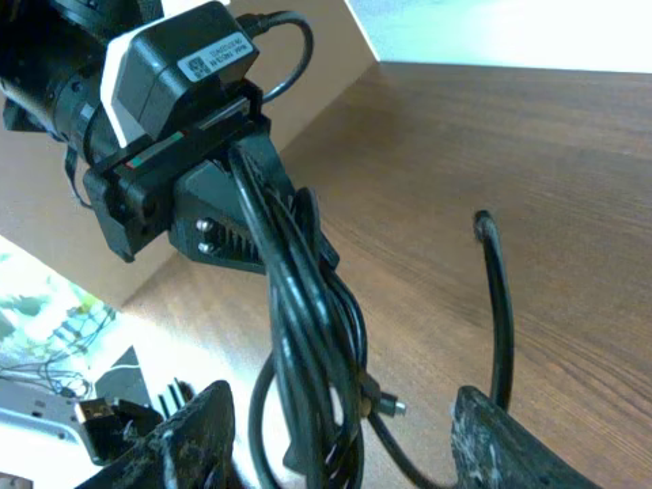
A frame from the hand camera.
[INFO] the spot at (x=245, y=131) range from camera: 8.7 inches
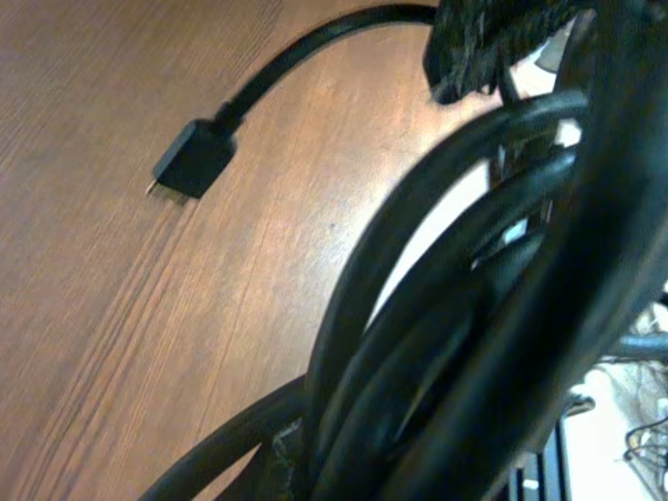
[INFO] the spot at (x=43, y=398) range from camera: 13.7 inches
